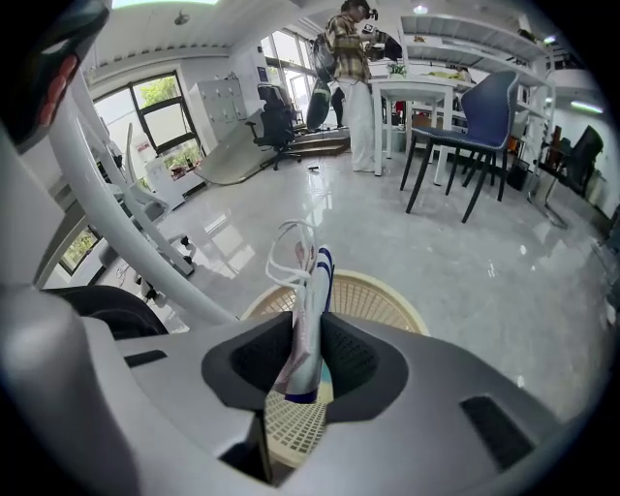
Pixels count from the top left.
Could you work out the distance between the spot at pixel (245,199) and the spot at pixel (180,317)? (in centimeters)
115.1 centimeters

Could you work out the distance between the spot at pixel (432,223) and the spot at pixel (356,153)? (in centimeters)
93.5 centimeters

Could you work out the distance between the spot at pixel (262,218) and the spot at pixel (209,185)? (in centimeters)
228.3 centimeters

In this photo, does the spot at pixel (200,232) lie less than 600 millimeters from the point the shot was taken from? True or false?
False

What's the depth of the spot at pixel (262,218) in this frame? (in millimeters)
983 millimeters

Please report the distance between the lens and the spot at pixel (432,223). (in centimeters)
62.1 centimeters

